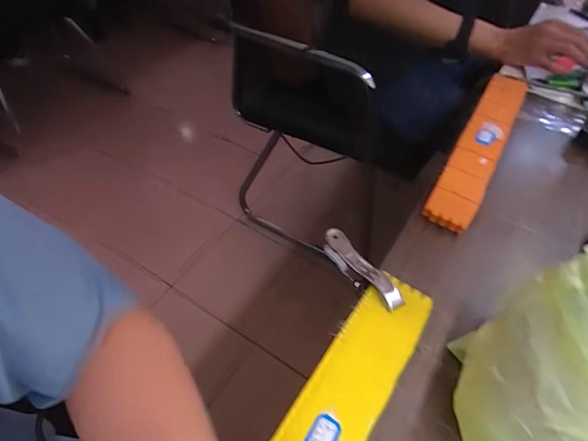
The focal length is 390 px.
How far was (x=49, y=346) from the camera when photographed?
239 mm

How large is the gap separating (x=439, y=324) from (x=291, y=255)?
2.994ft

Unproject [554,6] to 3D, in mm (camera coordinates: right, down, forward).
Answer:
(539, -444, 801)

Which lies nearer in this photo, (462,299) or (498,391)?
(498,391)

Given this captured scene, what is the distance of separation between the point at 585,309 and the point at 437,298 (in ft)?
0.458

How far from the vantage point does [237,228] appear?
1.335 metres

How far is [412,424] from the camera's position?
30.7cm

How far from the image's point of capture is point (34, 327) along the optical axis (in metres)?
0.229

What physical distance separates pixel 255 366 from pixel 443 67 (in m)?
0.834

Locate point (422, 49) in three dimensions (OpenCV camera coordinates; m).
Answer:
(0.236, -0.313, 0.709)

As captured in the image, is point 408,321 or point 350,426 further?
point 408,321

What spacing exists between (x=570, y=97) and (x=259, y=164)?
30.67 inches

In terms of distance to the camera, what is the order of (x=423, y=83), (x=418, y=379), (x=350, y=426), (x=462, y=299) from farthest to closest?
1. (x=423, y=83)
2. (x=462, y=299)
3. (x=418, y=379)
4. (x=350, y=426)

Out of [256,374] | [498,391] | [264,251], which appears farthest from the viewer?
[264,251]

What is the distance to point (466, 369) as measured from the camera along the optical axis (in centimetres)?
30.1

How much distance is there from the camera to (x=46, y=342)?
0.777 ft

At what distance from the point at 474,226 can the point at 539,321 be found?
185 millimetres

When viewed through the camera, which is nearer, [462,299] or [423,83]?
[462,299]

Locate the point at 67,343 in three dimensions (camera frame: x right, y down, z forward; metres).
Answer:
(-0.148, 0.080, 0.253)

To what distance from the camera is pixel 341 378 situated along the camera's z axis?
314 millimetres

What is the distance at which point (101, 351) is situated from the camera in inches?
10.51

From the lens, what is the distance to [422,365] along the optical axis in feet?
1.107

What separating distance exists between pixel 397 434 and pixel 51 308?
26.6 centimetres
